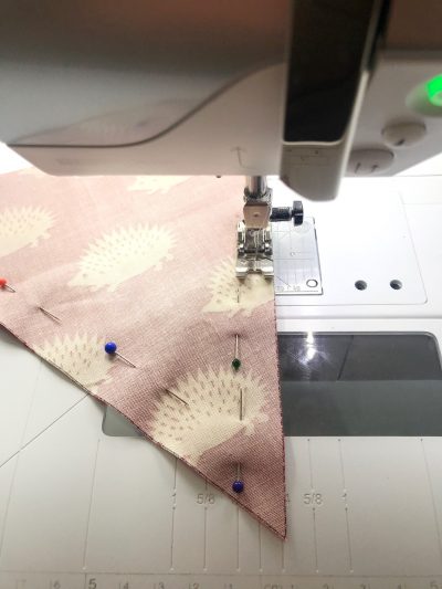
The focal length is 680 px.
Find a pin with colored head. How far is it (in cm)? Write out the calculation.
Position in the image: (237, 355)
Endpoints: (235, 369), (238, 335)
Size in pixels = √((238 - 235)² + (369 - 335)²) = 34 px
Physical size ≈ 1.3 cm
Distance from the camera = focal length × physical size / size in pixels = 680 × 1.3 / 34 = 26.0 cm
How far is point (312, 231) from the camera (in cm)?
28.6
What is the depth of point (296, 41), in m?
0.17
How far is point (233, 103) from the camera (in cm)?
18.8
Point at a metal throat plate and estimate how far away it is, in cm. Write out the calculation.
Position in the image: (296, 259)
Endpoints: (291, 221), (301, 294)
Size in pixels = √((301 - 291)² + (294 - 221)²) = 74 px
Physical size ≈ 3.0 cm
Distance from the camera = focal length × physical size / size in pixels = 680 × 3.0 / 74 = 27.6 cm
